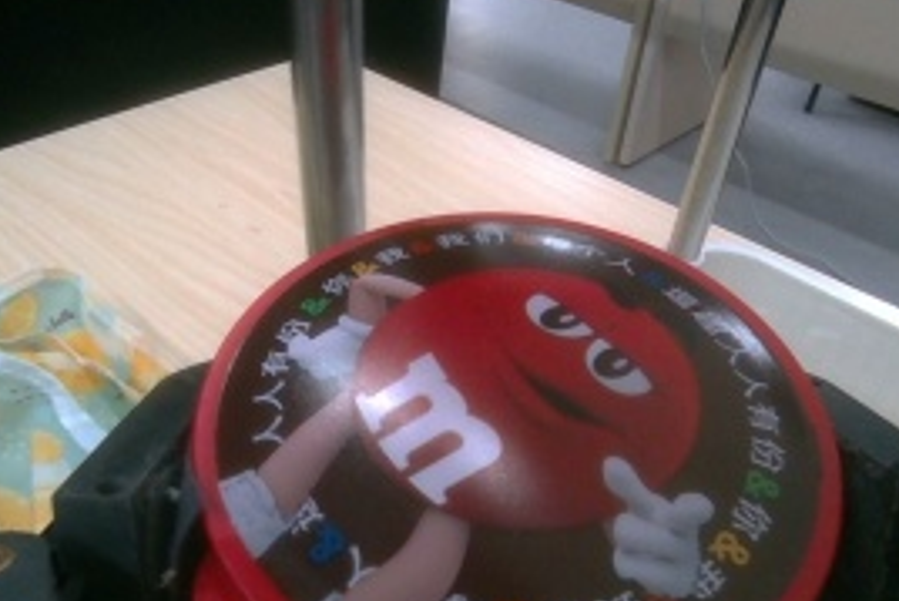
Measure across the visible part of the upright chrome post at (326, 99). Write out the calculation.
Real span ≈ 1.1 cm
Opposite edges: (296, 100), (363, 98)
Span in the image = √((363 - 296)² + (100 - 98)²) = 67 px
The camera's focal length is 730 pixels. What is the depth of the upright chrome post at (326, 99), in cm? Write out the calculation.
Distance from the camera = focal length · real span / span in the image = 730 · 1.1 / 67 = 12.0 cm
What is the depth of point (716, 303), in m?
0.09
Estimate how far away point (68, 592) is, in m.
0.07
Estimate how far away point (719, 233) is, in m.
0.43
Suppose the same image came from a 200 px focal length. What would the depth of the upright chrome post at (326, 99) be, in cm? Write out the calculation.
Distance from the camera = focal length · real span / span in the image = 200 · 1.1 / 67 = 3.3 cm
